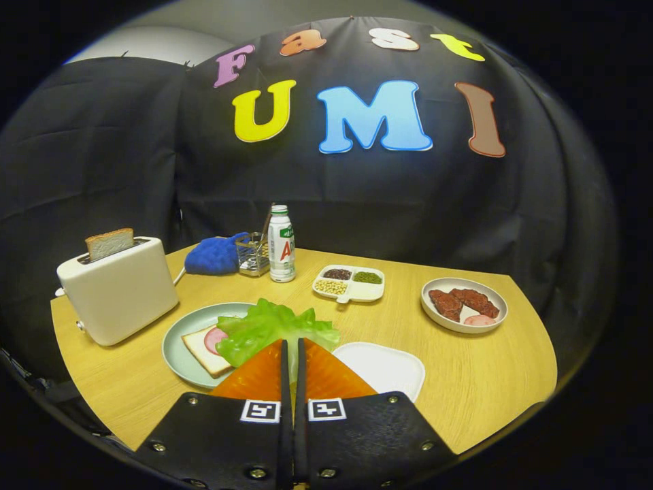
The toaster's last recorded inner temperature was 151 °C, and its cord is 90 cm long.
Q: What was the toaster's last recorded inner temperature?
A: 151 °C
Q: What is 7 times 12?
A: It's 84.
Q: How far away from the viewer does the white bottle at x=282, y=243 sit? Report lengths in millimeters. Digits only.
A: 505
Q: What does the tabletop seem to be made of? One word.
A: Wood
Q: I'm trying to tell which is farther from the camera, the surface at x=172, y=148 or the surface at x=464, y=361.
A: surface at x=172, y=148
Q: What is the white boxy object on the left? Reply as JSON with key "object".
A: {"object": "toaster"}
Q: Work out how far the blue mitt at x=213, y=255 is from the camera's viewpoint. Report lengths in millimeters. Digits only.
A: 560
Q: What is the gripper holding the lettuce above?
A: The lettuce is above the pale green plate with bread on it.
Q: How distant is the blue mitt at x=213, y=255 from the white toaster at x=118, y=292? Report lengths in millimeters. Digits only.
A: 325
